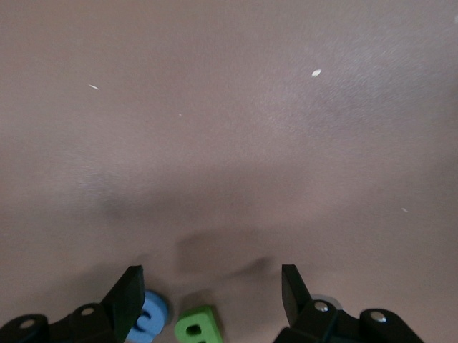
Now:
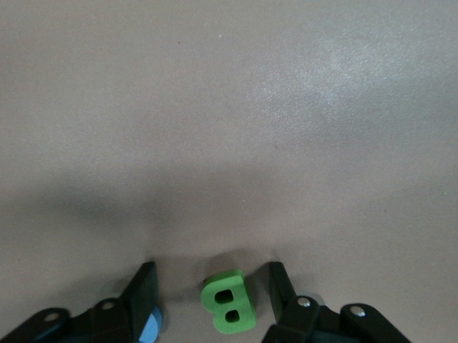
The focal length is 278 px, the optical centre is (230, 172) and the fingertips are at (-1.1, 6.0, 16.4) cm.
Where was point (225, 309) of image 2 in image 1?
[196, 339]
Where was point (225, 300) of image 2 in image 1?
[195, 333]
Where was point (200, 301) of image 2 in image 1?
[176, 332]
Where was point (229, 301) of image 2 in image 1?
[198, 334]
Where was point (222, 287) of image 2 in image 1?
[192, 322]
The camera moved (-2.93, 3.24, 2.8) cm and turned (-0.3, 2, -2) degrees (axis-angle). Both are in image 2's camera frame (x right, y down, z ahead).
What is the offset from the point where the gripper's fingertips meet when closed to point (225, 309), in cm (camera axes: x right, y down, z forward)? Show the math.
Same point in image 1: (196, 339)
Lens distortion: small
Without the rotation = (196, 339) rotated by (0.3, -2, 2) degrees = (180, 336)
Parallax in x = 180 - 225 = -45 px
Pixels from centre = 180 - 230 = -50 px
Depth = (focal length · move right - pixels from centre · move ahead) / parallax = (278 · (-2.93) - (-50) · 2.8) / (-45) = (-814.54 - (-140)) / (-45) = -674.54 / (-45) = 15.0 cm
Right of the camera = (x - centre x) · depth / focal length = (225 - 230) · 15.0 / 278 = -0.3 cm
Down from the camera = (y - centre y) · depth / focal length = (309 - 172) · 15.0 / 278 = 7.4 cm
Offset = (right, down, depth) - fingertips = (-0.3, 7.4, 15.0) - (-1.1, 6.0, 16.4) = (0.8, 1.4, -1.4) cm
Between the fingers? maybe
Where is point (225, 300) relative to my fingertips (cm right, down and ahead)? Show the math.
Same point in image 1: (195, 333)
Lens distortion: small
Without the rotation = (195, 333) rotated by (0.3, -2, 2) degrees = (180, 330)
Parallax in x = 180 - 225 = -45 px
Pixels from centre = 180 - 230 = -50 px
Depth = (focal length · move right - pixels from centre · move ahead) / parallax = (278 · (-2.93) - (-50) · 2.8) / (-45) = (-814.54 - (-140)) / (-45) = -674.54 / (-45) = 15.0 cm
Right of the camera = (x - centre x) · depth / focal length = (225 - 230) · 15.0 / 278 = -0.3 cm
Down from the camera = (y - centre y) · depth / focal length = (300 - 172) · 15.0 / 278 = 6.9 cm
Offset = (right, down, depth) - fingertips = (-0.3, 6.9, 15.0) - (-1.1, 6.0, 16.4) = (0.8, 0.9, -1.4) cm
Between the fingers? yes
